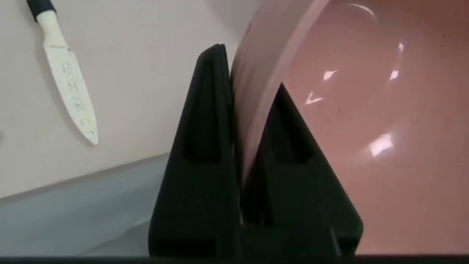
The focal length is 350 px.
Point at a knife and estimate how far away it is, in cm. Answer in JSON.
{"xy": [63, 63], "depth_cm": 34.7}
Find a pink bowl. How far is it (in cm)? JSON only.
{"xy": [401, 33], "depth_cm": 15.8}
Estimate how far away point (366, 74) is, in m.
0.163
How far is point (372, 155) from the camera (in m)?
0.166
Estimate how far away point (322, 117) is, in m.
0.164
